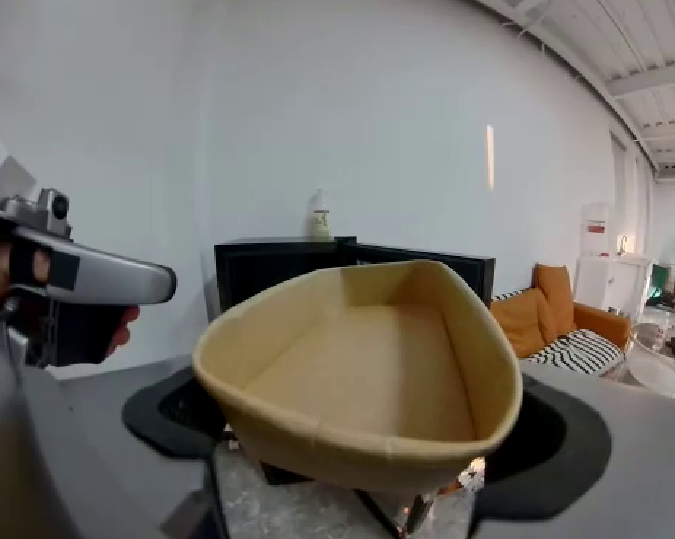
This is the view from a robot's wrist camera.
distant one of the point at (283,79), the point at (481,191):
The point at (481,191).
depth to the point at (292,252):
59.7 cm.
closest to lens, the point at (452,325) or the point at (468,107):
The point at (452,325).
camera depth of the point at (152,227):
68.7 cm.
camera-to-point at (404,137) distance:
91.9 cm.
